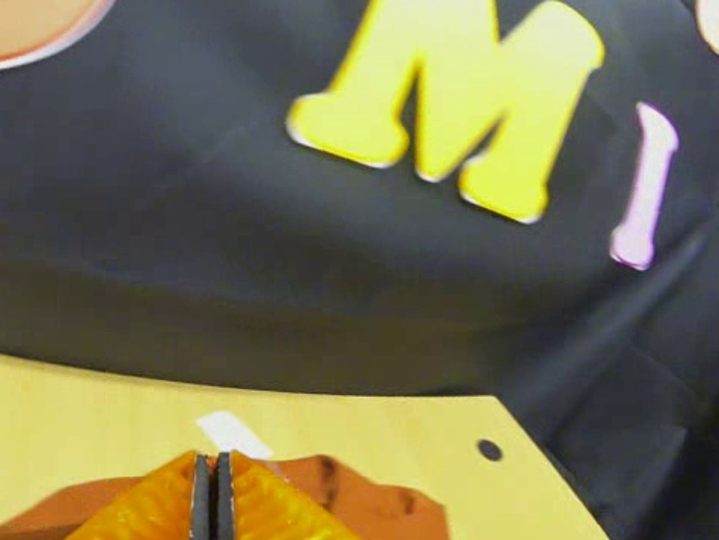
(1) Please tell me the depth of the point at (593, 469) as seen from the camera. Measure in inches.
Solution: Roughly 38.3 in from the viewpoint.
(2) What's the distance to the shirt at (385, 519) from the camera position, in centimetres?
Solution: I'd say 46.7 cm.
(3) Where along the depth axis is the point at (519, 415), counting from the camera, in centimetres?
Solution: The point at (519, 415) sits about 90.5 cm away.
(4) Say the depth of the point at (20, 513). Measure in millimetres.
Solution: It's about 267 mm away.
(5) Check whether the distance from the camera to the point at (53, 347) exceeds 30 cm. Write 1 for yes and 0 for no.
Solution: 1
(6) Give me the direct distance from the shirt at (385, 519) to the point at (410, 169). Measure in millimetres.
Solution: Roughly 412 mm in a straight line.
